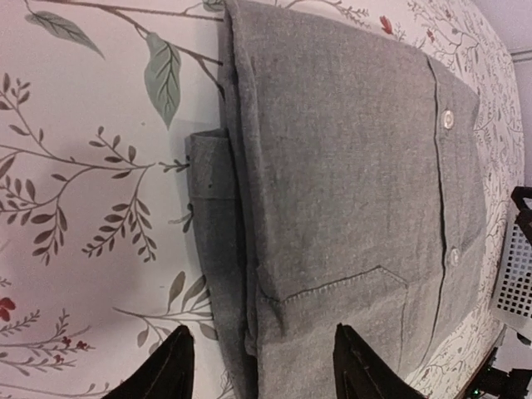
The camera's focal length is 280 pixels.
The distance from the fingertips to the grey cloth at pixel column 344, row 130 is 4 in.
